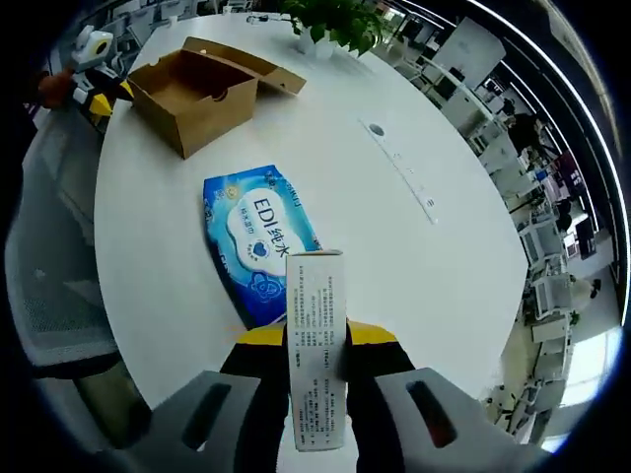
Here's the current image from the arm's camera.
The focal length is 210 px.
Depth to the spot at <318, 189>, please.
Answer:
12.5 inches
How far away from the viewer does the spot at <269, 79> sit?
Answer:
10.8 inches
For this image, is the spot at <421, 140> less than 10 inches away from the camera? (yes/no)
Answer:
no
Using depth, how far is the spot at <421, 140> from the spot at <269, 79>?
Answer:
17.4 inches
